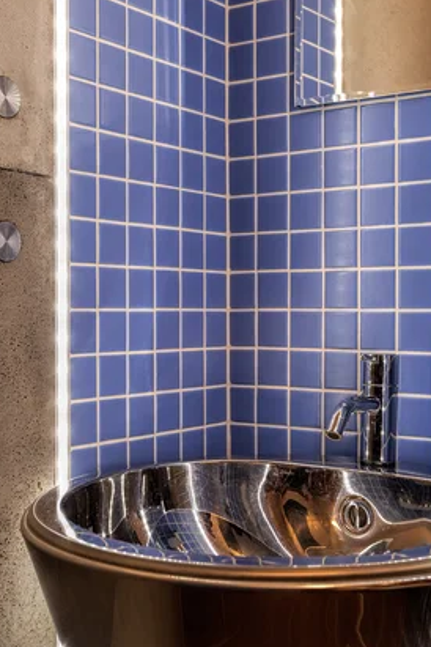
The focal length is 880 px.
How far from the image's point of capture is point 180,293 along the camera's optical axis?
1548 mm

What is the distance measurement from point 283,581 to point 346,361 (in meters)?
0.76

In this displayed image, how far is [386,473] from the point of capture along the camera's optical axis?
1338 millimetres

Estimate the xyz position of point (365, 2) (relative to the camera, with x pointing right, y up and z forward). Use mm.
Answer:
(255, 544, 1499)

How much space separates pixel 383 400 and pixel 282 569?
0.62 meters

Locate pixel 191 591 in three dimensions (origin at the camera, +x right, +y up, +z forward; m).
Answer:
(-0.02, -0.25, 0.82)

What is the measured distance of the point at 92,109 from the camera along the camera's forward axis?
1365 millimetres

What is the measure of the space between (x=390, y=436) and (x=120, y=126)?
2.16ft

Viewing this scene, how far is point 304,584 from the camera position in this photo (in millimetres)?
798

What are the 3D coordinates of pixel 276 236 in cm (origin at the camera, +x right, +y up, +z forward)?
(11, 16, 161)

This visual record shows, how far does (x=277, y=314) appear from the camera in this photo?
1.60 metres

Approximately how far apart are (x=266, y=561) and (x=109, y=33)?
91 centimetres

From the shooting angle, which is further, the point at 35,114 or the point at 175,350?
the point at 175,350

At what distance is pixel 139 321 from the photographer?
57.4 inches

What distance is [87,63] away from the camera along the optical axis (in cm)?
136

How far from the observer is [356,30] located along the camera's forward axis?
1.51 meters

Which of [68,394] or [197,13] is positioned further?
[197,13]

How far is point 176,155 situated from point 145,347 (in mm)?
343

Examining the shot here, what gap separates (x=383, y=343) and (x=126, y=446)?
0.46 m

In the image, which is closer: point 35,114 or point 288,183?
point 35,114

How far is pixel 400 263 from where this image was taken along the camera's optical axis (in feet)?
4.79
